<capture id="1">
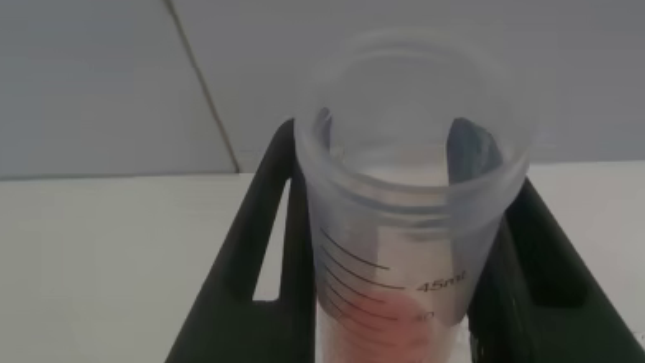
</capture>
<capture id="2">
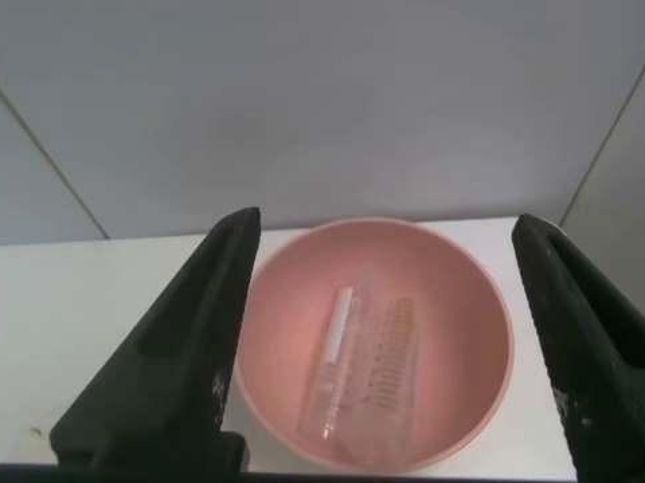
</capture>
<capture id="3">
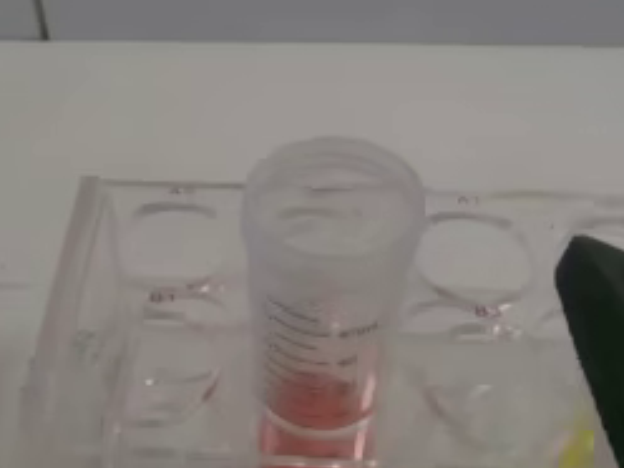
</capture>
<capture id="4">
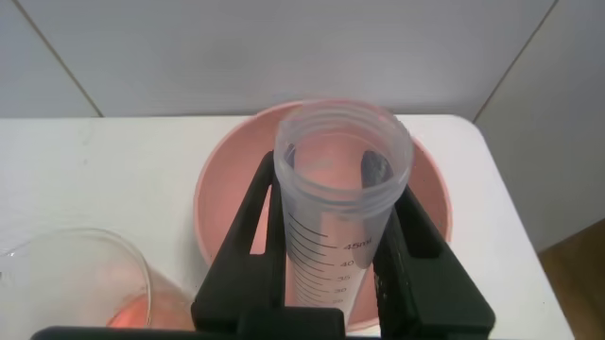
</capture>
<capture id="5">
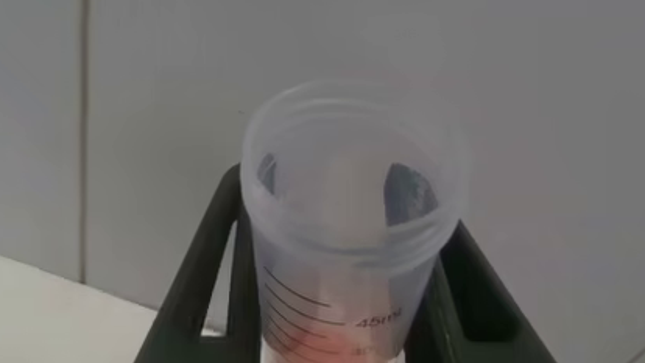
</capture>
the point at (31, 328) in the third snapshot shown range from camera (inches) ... 11
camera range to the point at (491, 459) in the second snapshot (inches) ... 10
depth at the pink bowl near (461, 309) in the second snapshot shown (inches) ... 10
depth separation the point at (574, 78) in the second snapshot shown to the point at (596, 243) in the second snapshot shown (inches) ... 5
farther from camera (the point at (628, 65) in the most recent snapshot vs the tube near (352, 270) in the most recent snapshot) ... point at (628, 65) in the most recent snapshot
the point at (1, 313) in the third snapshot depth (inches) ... 11
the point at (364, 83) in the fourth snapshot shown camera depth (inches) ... 11
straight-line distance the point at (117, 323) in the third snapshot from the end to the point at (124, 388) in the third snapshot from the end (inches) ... 1
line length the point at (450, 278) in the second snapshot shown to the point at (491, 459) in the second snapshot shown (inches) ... 4
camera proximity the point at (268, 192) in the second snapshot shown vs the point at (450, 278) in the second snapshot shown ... point at (450, 278) in the second snapshot shown
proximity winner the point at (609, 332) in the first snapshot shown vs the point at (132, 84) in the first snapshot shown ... point at (609, 332) in the first snapshot shown
